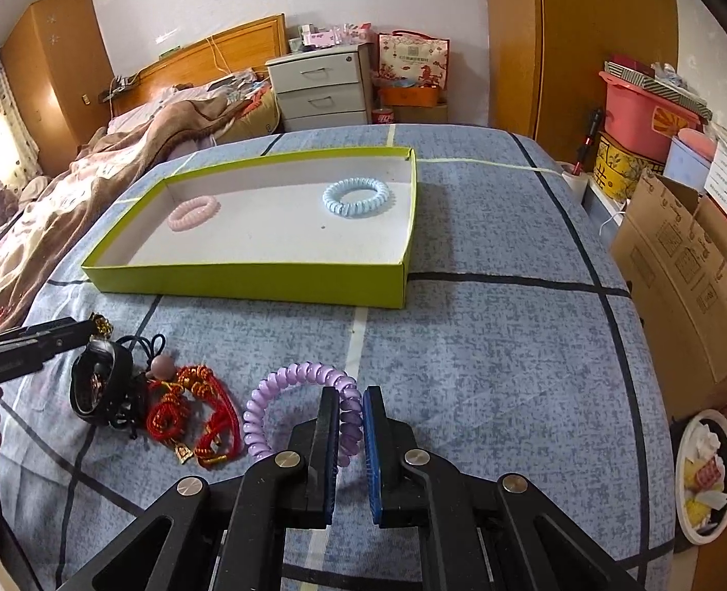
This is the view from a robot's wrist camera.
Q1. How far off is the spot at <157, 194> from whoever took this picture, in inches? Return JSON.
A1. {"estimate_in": 11.2}

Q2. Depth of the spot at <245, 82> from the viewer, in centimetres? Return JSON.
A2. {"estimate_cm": 124.2}

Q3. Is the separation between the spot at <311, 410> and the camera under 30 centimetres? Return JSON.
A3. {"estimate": true}

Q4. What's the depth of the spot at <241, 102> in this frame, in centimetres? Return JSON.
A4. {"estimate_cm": 111.8}

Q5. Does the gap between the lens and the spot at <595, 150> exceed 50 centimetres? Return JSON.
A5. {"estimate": true}

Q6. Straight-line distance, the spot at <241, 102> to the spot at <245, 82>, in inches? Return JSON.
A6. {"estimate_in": 10.5}

